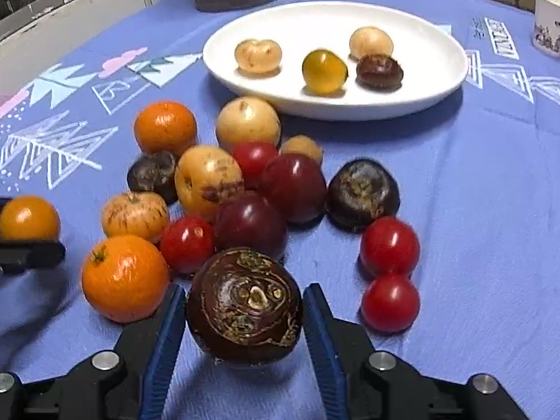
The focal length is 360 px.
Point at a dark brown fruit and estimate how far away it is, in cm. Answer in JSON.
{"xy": [245, 314], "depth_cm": 10.8}
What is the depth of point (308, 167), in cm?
19.1
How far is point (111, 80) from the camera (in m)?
0.407
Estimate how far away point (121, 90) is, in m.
0.378
